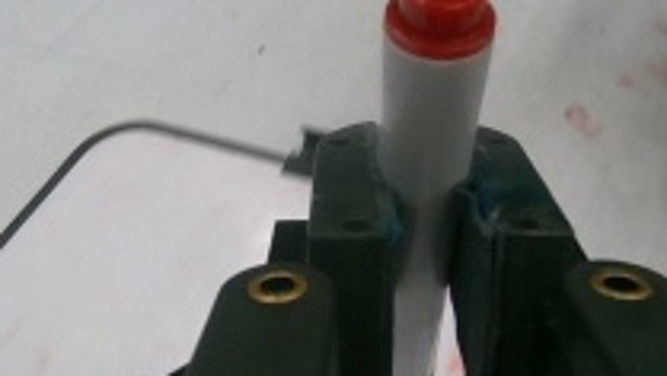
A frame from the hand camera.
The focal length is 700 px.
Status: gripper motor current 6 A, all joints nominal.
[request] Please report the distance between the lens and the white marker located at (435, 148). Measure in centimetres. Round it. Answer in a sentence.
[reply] Seen from the camera, the white marker located at (435, 148) lies at a depth of 9 cm.
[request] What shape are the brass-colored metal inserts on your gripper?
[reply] Round rings
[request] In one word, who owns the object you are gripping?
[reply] Unknown
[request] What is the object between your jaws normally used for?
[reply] It looks like a marker, which is normally used for writing or drawing.
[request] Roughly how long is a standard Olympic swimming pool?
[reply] A standard Olympic swimming pool is 50 meters long.
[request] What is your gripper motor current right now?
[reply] The gripper motor current is 6 A.
